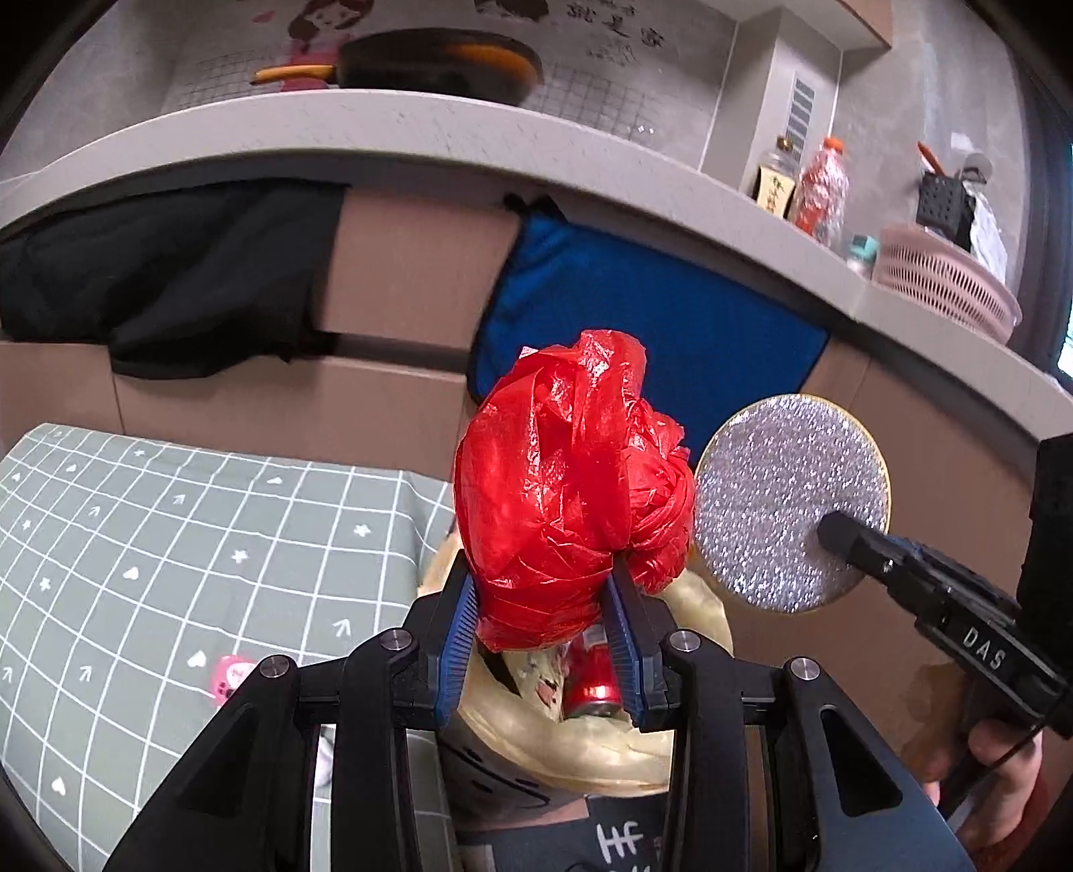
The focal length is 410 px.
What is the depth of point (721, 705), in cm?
5.5
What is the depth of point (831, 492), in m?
0.154
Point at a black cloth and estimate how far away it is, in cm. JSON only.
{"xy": [240, 267], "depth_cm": 24.7}
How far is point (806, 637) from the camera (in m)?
0.366
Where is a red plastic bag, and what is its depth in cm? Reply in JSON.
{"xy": [571, 473], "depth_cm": 9.7}
